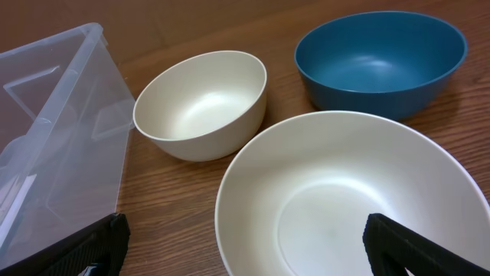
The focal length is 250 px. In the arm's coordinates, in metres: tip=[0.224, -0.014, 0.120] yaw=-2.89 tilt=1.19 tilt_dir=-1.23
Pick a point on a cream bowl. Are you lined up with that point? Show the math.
Cream bowl: at (338, 165)
Spot straight below the gripper: below the picture
Offset right in the picture ≈ 0.067 m
Offset up in the picture ≈ 0.107 m
Picture right, in the arm's axes = (cos(yaw), sin(yaw)) = (cos(-2.89), sin(-2.89)) = (-0.969, -0.249)
Picture up, in the arm's axes = (-sin(yaw), cos(yaw)) = (0.249, -0.969)
Move = offset right · picture right + offset up · picture up = 0.067 · (-0.969, -0.249) + 0.107 · (0.249, -0.969) = (-0.038, -0.120) m
Target = tip + move = (0.224, -0.014) + (-0.038, -0.120) = (0.186, -0.134) m
Distance to move = √((-0.038)² + (-0.120)²) = 0.126 m
Lined up (within 0.02 m)? 0.126 ≥ 0.02, so no
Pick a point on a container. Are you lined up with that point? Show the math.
Container: at (66, 100)
Spot straight below the gripper: below the picture
Offset right in the picture ≈ -0.169 m
Offset up in the picture ≈ 0.138 m
Picture right, in the arm's axes = (cos(yaw), sin(yaw)) = (cos(-2.89), sin(-2.89)) = (-0.969, -0.249)
Picture up, in the arm's axes = (-sin(yaw), cos(yaw)) = (0.249, -0.969)
Move = offset right · picture right + offset up · picture up = -0.169 · (-0.969, -0.249) + 0.138 · (0.249, -0.969) = (0.198, -0.092) m
Target = tip + move = (0.224, -0.014) + (0.198, -0.092) = (0.422, -0.106) m
Distance to move = √(0.198² + (-0.092)²) = 0.218 m
Lined up (within 0.02 m)? 0.218 ≥ 0.02, so no
